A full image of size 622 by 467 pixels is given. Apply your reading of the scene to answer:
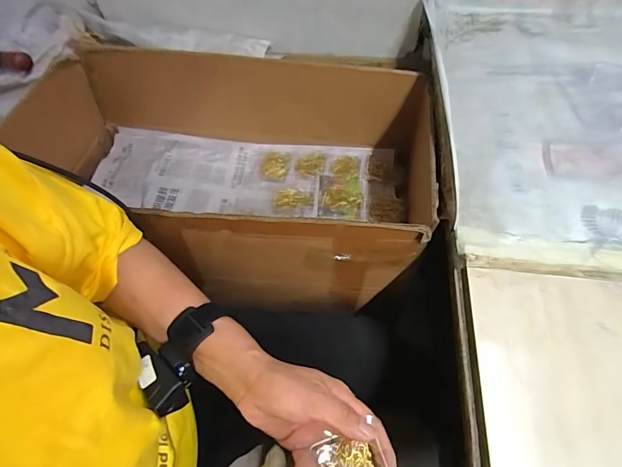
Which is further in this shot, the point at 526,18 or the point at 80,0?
the point at 80,0

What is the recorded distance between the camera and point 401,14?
684mm

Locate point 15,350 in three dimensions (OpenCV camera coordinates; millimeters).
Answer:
(-164, 65, 218)

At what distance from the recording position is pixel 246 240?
48.0cm

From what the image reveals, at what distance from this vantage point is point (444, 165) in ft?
1.608

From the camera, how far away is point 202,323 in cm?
35.6

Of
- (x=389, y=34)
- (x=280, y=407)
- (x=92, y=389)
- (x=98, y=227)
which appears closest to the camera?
(x=92, y=389)

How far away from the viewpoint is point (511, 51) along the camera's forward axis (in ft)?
1.929

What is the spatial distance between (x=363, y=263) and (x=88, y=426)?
0.336 metres

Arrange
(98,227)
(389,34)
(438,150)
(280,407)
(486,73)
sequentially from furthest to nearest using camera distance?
1. (389,34)
2. (486,73)
3. (438,150)
4. (98,227)
5. (280,407)

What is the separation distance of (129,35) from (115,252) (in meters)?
0.512

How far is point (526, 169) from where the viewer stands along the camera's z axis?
0.461m

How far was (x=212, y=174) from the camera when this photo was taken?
71.8cm

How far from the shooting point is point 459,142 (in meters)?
0.494

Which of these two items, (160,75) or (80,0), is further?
(80,0)

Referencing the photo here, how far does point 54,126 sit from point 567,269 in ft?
2.519

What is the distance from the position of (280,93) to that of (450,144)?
12.40 inches

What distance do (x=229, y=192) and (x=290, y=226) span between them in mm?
288

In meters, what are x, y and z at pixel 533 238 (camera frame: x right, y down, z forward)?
(0.235, 0.006, 0.414)

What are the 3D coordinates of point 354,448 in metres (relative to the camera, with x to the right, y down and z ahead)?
(0.037, 0.182, 0.333)

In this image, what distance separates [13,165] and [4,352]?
0.461ft

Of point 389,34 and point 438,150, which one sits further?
point 389,34

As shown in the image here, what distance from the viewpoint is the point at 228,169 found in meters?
0.733
